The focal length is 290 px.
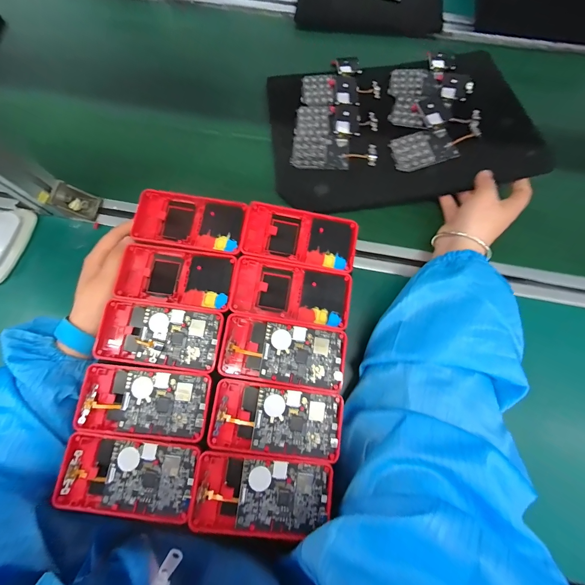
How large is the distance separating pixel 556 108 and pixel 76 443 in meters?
0.775

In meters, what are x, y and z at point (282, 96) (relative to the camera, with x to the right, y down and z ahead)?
(-0.016, -0.305, 0.450)

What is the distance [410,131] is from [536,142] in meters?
0.154

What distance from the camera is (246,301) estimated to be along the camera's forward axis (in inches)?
11.83

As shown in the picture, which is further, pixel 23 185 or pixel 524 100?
pixel 524 100

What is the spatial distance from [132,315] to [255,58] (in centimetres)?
54.8

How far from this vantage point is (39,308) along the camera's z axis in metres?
0.423

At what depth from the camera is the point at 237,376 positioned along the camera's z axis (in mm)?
278

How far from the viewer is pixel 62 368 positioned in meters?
0.289

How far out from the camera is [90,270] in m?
0.309

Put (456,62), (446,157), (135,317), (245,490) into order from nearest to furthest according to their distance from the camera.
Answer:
(245,490) < (135,317) < (446,157) < (456,62)

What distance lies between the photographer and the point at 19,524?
0.228 m

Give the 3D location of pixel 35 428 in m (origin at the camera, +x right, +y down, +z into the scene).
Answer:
(-0.244, 0.129, 0.275)

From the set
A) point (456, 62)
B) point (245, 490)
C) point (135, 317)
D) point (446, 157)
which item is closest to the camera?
point (245, 490)

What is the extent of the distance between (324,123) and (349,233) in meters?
0.210

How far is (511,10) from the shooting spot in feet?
1.523

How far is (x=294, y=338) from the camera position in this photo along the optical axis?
0.292 meters

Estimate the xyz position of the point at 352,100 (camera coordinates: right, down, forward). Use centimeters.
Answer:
(9.0, -28.9, 43.5)

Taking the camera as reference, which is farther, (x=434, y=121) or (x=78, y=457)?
(x=434, y=121)

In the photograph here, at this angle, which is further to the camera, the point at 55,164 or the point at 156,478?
the point at 55,164

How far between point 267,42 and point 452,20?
1.078ft

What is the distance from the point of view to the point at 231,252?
1.020ft

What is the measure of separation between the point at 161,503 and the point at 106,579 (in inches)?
2.91
